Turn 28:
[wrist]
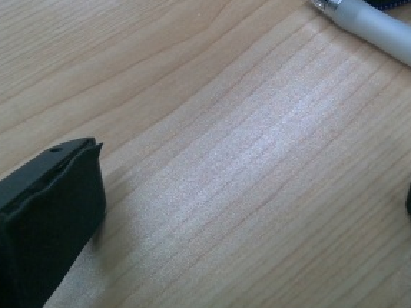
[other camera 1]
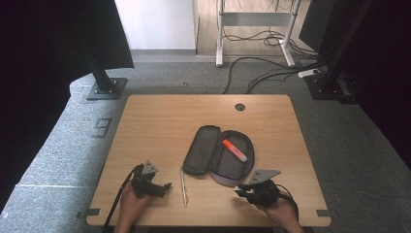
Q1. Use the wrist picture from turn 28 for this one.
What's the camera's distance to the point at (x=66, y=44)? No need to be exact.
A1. 127mm

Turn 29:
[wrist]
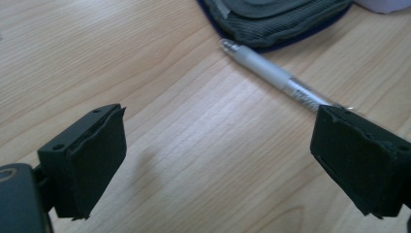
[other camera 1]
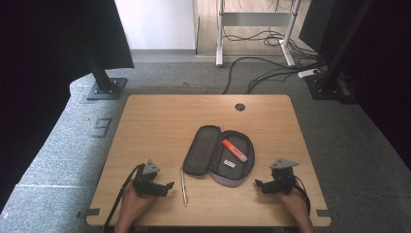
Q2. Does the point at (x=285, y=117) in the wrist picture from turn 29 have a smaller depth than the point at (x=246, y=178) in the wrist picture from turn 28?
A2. No

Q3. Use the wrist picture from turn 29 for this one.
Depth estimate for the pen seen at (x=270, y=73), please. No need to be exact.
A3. 136mm

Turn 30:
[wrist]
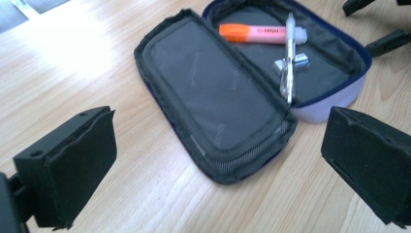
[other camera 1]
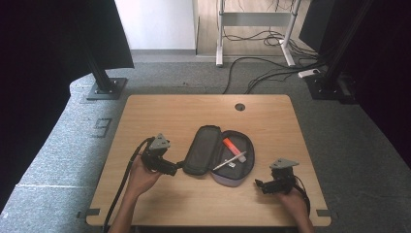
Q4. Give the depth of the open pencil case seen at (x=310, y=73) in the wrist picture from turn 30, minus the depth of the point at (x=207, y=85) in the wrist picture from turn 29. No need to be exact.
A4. 128mm

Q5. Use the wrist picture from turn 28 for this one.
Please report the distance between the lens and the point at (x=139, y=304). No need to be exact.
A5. 90mm

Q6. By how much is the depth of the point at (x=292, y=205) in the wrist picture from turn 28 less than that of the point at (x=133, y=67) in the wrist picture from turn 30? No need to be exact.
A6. 191mm

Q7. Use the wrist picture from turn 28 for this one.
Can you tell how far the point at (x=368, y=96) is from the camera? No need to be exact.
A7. 108mm

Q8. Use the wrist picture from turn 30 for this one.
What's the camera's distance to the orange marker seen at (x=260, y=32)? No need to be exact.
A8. 285mm

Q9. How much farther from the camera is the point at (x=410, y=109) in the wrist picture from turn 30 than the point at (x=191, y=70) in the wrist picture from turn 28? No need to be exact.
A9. 129mm

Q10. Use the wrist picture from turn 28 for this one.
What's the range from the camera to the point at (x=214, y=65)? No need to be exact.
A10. 118mm

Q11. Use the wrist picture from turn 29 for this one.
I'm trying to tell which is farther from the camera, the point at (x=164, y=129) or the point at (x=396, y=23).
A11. The point at (x=396, y=23)

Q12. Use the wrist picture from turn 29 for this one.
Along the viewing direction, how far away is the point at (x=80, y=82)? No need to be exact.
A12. 137mm

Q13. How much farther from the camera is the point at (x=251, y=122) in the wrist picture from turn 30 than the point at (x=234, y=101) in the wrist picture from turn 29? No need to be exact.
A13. 75mm

